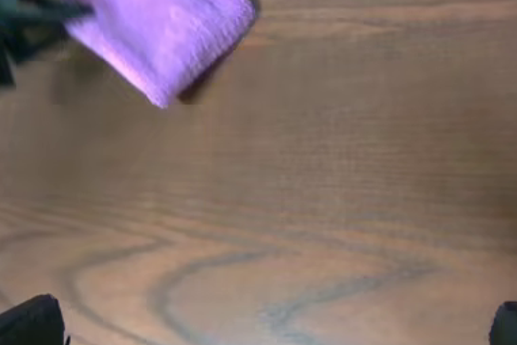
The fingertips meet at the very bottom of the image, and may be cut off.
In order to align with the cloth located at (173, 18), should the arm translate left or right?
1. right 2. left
2
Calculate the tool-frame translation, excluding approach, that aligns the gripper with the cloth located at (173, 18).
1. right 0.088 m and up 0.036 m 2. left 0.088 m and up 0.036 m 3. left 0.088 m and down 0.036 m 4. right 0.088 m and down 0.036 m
2
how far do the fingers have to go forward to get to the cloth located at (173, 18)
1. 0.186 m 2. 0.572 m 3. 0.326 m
3
